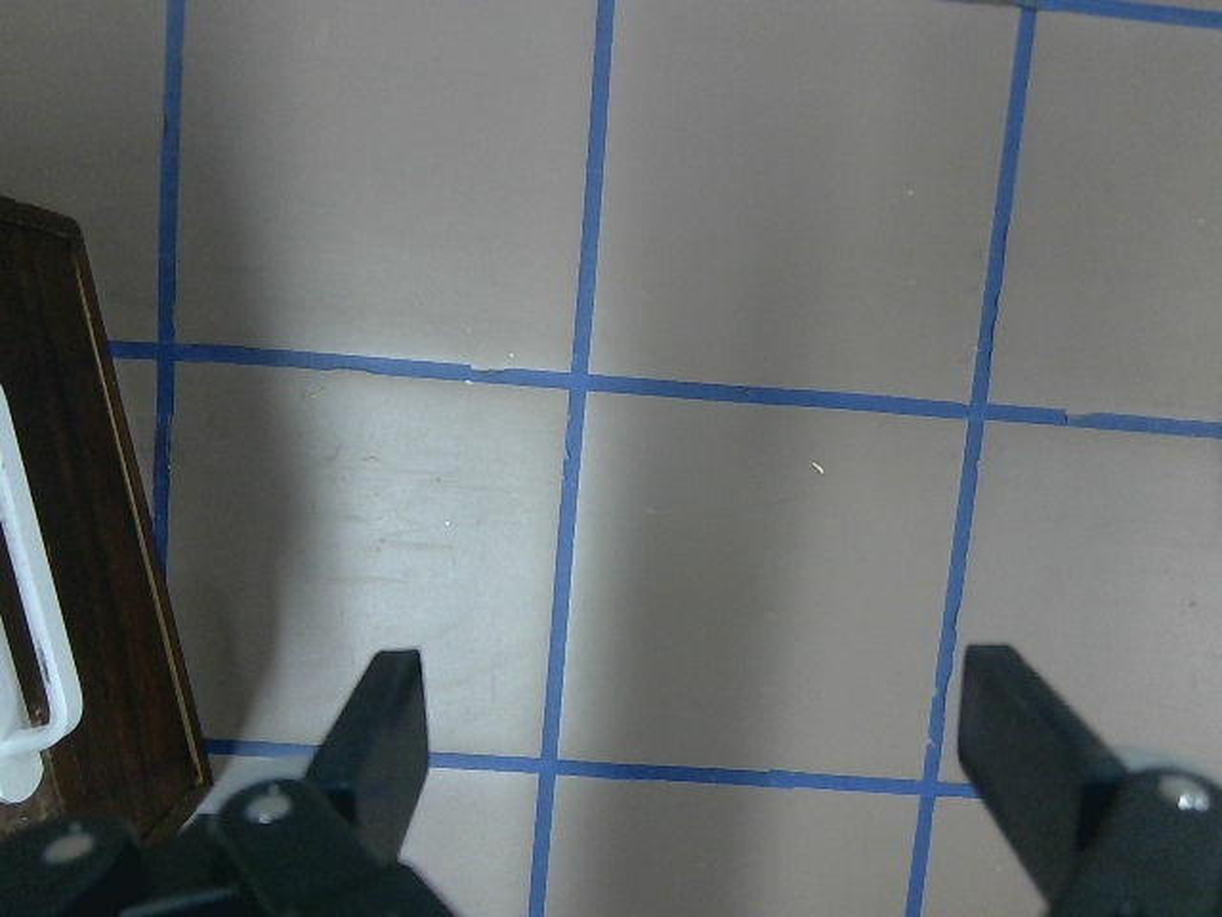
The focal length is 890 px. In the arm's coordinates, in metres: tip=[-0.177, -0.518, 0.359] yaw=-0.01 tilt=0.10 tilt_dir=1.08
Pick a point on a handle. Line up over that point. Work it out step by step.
Handle: pixel (23, 744)
Spot straight below the gripper: (633, 450)
Offset right in the image ≈ -0.242 m
Offset up in the image ≈ -0.090 m
Image right, in the arm's axes = (cos(yaw), sin(yaw)) = (cos(-0.01), sin(-0.01)) = (1.000, -0.010)
Image up, in the arm's axes = (-sin(yaw), cos(yaw)) = (0.010, 1.000)
Move = offset right * image right + offset up * image up = -0.242 * (1.000, -0.010) + (-0.090) * (0.010, 1.000) = (-0.243, -0.088) m
New position = tip + move = (-0.177, -0.518) + (-0.243, -0.088) = (-0.420, -0.606) m
Distance to move = sqrt((-0.243)^2 + (-0.088)^2) = 0.258 m
Already lined up (within 0.02 m)? 0.258 >= 0.02, so no
